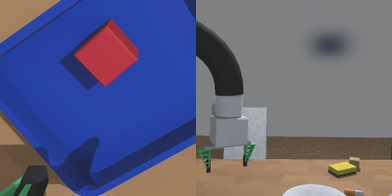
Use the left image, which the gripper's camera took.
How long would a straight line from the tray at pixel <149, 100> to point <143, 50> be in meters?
Somewhere around 0.040 meters.
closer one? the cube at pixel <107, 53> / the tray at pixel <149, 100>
Should be the cube.
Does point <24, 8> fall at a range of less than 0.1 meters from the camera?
No.
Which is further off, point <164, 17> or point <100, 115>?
That's point <100, 115>.
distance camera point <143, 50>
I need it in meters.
Estimated at 0.236 meters.
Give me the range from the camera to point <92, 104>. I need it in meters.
Around 0.258 meters.
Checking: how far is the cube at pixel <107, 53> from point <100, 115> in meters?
About 0.066 meters apart.
